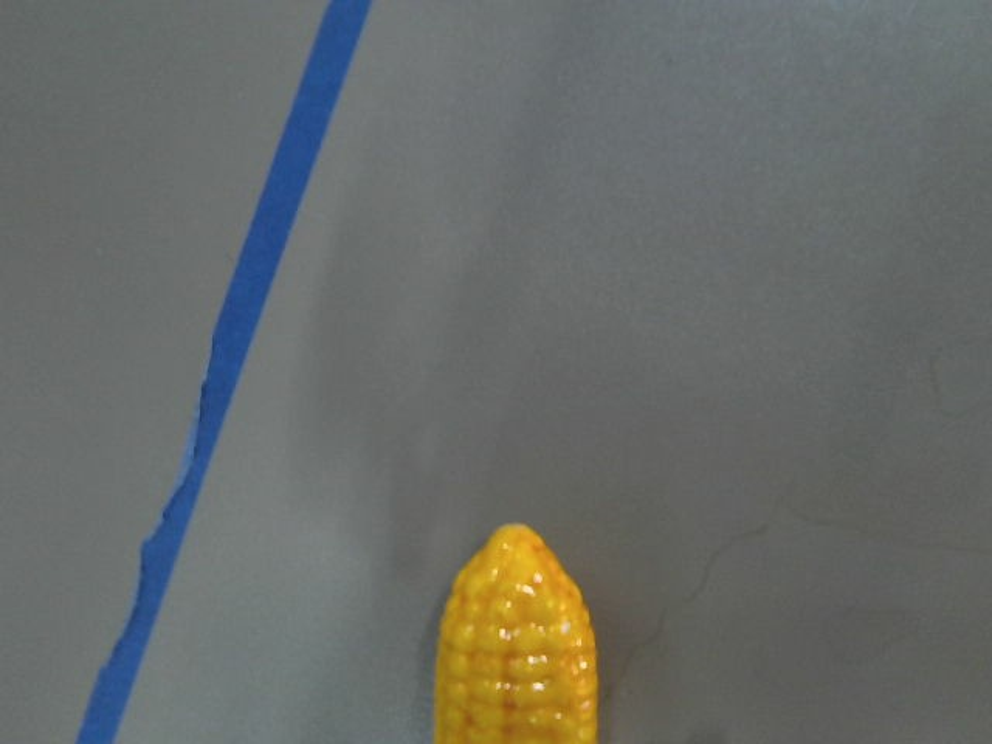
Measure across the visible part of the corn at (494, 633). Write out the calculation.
Actual span ≈ 3.1 cm
Edge pixels: (440, 633), (592, 633)
Apparent span = 592 − 440 = 152 px
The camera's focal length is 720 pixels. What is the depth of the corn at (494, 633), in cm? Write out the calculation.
Distance from the camera = focal length × actual span ÷ apparent span = 720 × 3.1 ÷ 152 = 14.7 cm
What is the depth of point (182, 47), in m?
0.17
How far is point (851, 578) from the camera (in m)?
0.17
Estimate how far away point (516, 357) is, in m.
0.17
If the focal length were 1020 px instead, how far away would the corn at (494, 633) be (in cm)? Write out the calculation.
Distance from the camera = focal length × actual span ÷ apparent span = 1020 × 3.1 ÷ 152 = 20.8 cm
